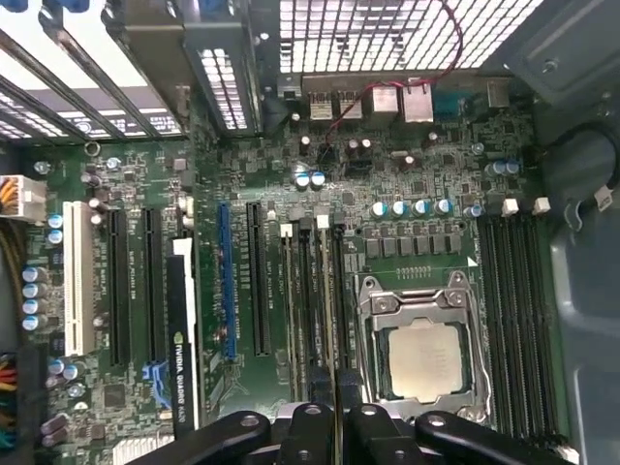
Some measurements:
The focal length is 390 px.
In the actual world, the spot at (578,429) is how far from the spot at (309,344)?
17.1 cm
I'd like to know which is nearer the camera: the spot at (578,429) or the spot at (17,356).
the spot at (17,356)
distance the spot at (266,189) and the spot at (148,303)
9.7 cm
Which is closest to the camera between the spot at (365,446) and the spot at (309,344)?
the spot at (365,446)
